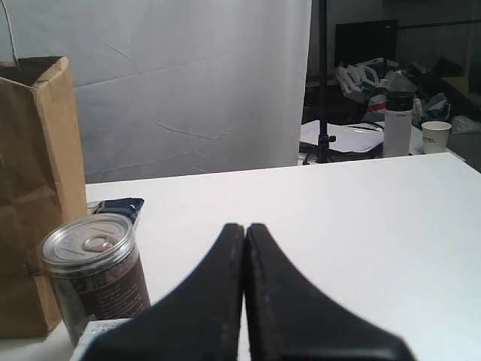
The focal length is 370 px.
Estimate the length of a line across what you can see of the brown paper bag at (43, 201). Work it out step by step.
True span ~ 31.2 cm
Edges: (43, 57), (43, 337)
Span in pixels = 337 - 57 = 280 px
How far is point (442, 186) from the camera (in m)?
0.587
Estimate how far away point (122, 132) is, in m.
1.035
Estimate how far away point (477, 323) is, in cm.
34.9
